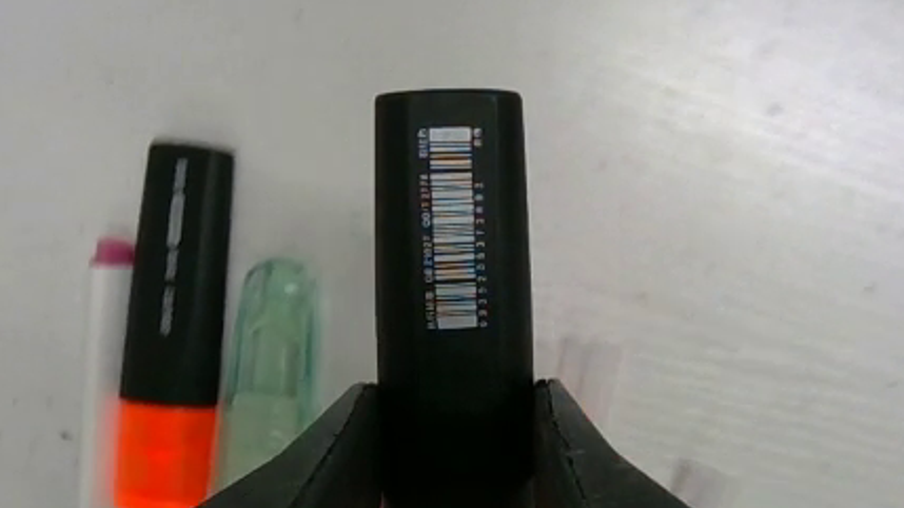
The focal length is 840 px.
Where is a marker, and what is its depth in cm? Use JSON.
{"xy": [178, 296], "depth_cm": 22.6}
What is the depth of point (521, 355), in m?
0.140
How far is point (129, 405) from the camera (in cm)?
23.0
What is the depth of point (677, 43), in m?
0.230
